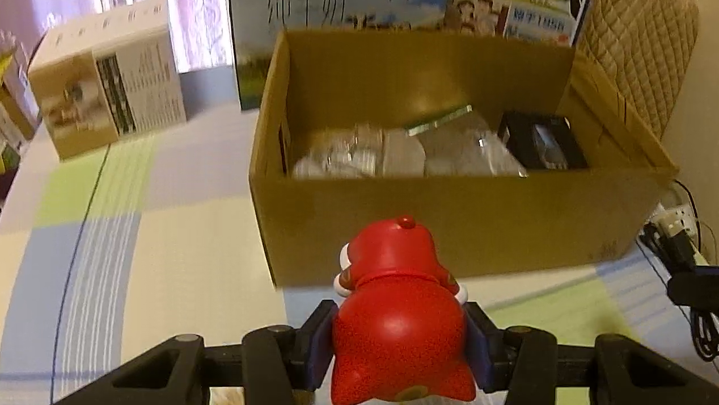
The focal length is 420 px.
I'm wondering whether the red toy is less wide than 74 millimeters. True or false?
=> true
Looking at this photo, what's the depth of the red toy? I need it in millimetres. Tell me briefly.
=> It's about 118 millimeters away.
